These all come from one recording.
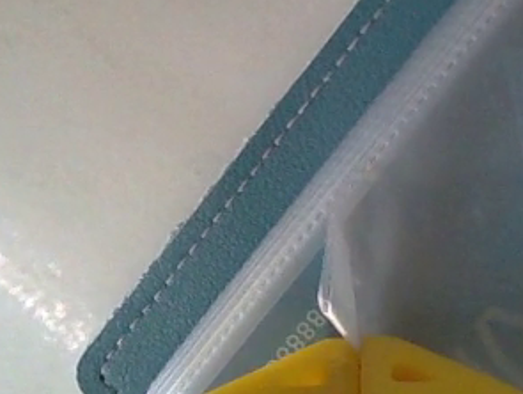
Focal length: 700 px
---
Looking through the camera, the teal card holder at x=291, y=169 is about 10.3 cm away.
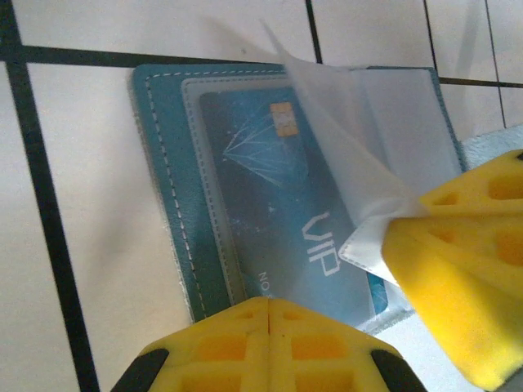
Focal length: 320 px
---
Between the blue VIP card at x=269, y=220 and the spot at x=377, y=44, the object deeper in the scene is the spot at x=377, y=44.
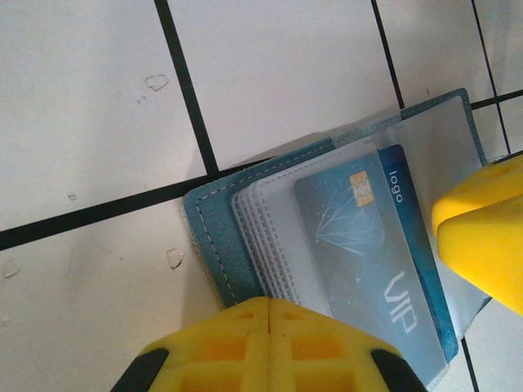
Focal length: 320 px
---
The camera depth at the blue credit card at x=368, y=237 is 10.7 cm.
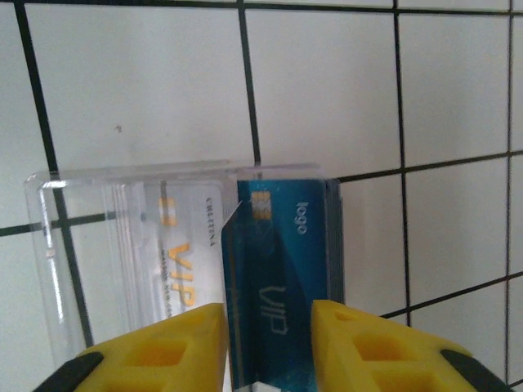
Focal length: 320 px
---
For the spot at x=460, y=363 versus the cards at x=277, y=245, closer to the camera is the spot at x=460, y=363.
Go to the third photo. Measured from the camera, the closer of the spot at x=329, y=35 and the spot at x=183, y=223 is the spot at x=183, y=223.
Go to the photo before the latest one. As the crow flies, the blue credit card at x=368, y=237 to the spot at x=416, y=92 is 8.8 cm.
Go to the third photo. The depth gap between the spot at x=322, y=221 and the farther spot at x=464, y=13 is 8.9 cm.
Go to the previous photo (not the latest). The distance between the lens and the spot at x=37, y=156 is 7.2 cm.
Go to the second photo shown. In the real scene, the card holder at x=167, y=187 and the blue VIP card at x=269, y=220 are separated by 3.2 cm, point to point.
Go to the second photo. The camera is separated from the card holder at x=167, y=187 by 8.6 cm.
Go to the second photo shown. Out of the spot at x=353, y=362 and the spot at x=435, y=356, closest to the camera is the spot at x=353, y=362.
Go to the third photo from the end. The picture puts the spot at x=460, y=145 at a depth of 17.8 cm.
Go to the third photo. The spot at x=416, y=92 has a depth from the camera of 15.3 cm.
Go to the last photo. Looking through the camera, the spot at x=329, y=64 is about 18.7 cm away.
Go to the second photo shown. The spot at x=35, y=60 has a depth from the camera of 7.3 cm.
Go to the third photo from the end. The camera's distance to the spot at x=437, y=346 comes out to 16.5 cm.
